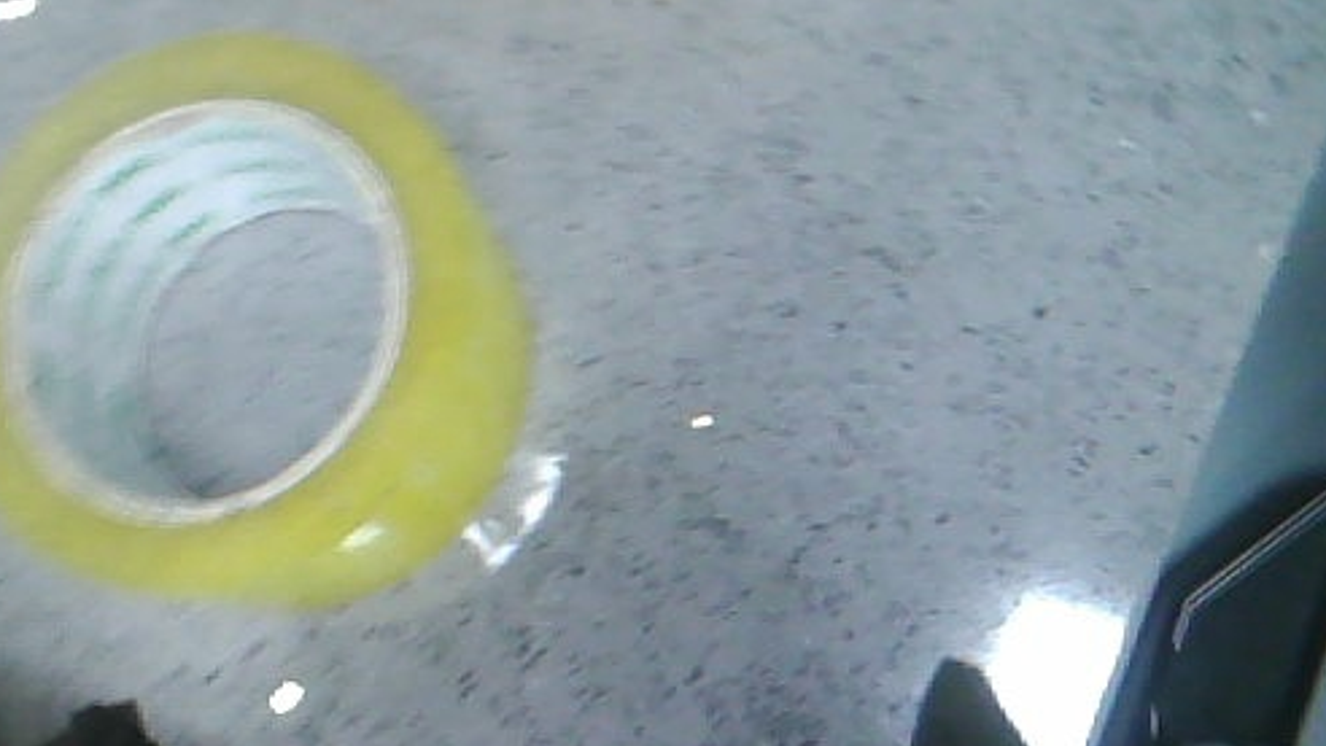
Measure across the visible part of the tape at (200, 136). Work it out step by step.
True size ≈ 11.1 cm
Opposite edges: (216, 595), (263, 37)
Size in pixels = √((263 − 216)² + (595 − 37)²) = 560 px
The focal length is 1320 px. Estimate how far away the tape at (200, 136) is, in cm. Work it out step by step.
Distance from the camera = focal length × true size / size in pixels = 1320 × 11.1 / 560 = 26.2 cm
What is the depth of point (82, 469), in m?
0.257
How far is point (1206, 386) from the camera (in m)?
0.262
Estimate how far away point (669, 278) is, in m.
0.286
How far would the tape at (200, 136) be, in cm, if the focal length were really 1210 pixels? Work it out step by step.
Distance from the camera = focal length × true size / size in pixels = 1210 × 11.1 / 560 = 24.0 cm
